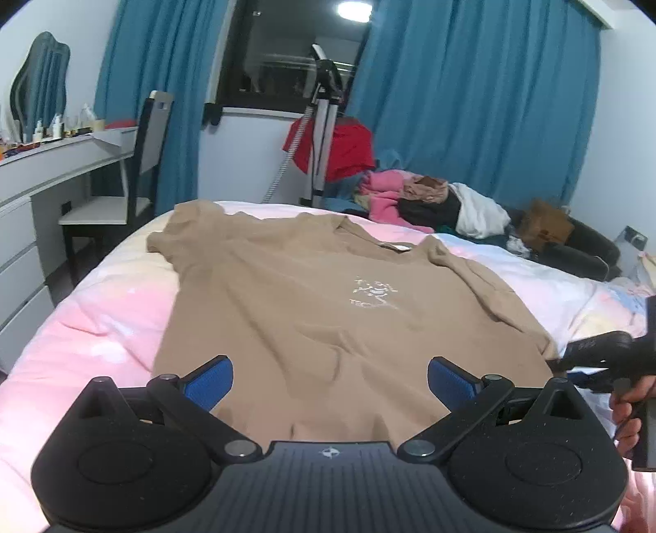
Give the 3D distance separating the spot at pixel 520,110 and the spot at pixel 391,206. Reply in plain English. Between the spot at pixel 520,110 and the spot at pixel 391,206, the distance is 104.5 cm.
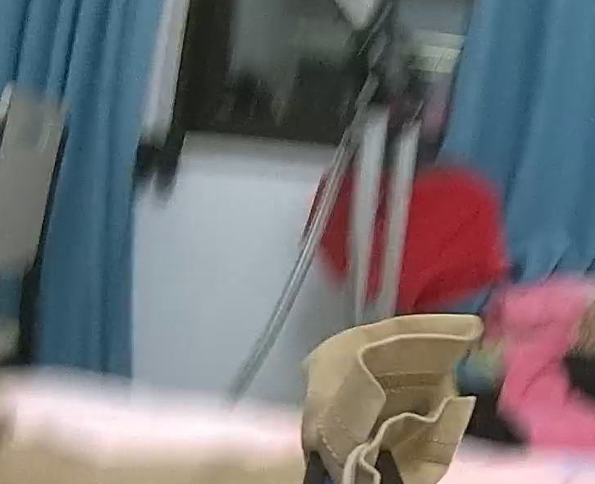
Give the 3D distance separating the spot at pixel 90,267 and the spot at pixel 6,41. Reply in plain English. Between the spot at pixel 90,267 and the spot at pixel 6,41, the distance is 71.0 cm.
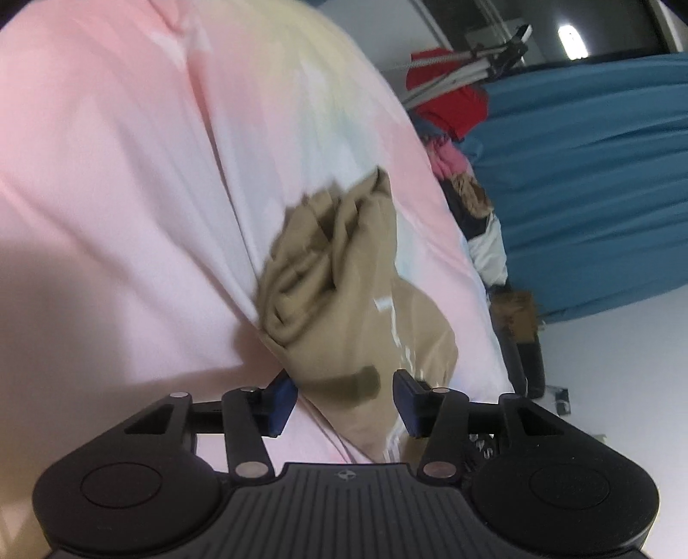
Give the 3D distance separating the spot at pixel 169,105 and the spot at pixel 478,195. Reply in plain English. Between the spot at pixel 169,105 and the spot at pixel 478,195, the distance is 135.7 cm.
